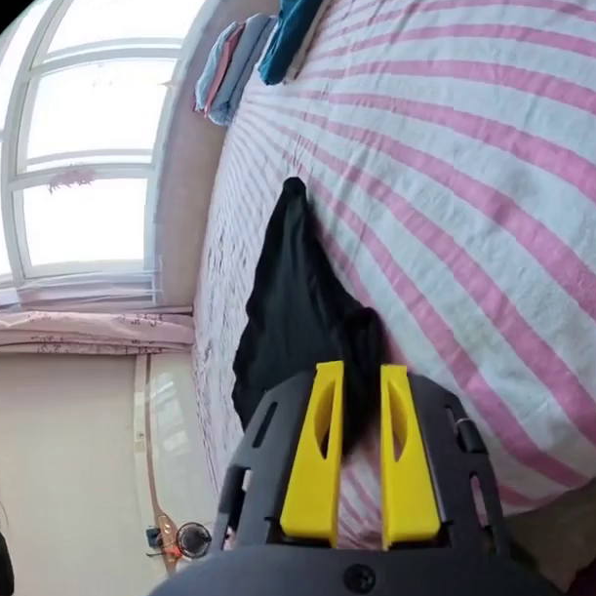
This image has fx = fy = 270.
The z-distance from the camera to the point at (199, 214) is 263.9 cm.
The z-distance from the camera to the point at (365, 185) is 30.5 cm.
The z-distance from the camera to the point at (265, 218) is 71.0 cm.
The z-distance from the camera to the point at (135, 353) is 296.3 cm.
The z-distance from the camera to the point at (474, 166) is 16.8 cm.
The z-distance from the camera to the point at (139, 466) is 202.2 cm.
